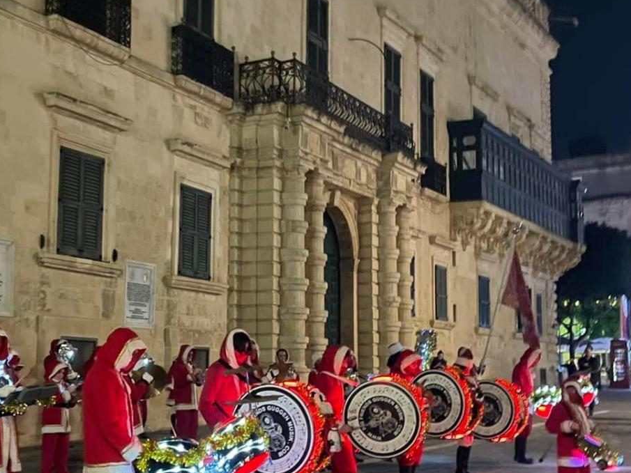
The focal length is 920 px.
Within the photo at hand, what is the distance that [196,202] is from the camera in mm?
19583

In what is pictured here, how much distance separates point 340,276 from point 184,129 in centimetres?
759

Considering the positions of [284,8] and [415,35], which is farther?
[415,35]

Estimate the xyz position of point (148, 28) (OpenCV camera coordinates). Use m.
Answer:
(-3.37, -4.17, 18.33)

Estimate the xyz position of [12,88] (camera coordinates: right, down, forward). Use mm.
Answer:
(-5058, -2475, 14937)

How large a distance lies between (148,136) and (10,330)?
5.26 metres

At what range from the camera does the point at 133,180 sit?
1761cm

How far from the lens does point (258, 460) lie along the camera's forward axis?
256 inches

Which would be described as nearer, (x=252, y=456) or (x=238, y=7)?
(x=252, y=456)

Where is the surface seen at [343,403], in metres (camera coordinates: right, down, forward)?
(0.30, 1.85, 10.12)

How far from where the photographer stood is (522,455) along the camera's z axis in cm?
1645

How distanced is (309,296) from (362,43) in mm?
8754

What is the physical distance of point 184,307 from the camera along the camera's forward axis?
61.7ft

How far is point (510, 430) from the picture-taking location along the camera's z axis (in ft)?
45.2

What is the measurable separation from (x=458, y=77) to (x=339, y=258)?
11.5 metres

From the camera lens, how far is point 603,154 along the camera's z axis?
76.5 m

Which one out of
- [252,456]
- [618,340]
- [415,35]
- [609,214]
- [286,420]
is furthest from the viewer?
[609,214]

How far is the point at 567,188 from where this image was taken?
4135 centimetres

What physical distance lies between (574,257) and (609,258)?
38.4 feet

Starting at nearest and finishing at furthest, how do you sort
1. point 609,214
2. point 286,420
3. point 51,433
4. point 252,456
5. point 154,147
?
1. point 252,456
2. point 286,420
3. point 51,433
4. point 154,147
5. point 609,214

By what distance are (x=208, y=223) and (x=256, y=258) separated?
1393mm

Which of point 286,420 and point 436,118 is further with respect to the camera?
point 436,118

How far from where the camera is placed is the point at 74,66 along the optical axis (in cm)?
1631
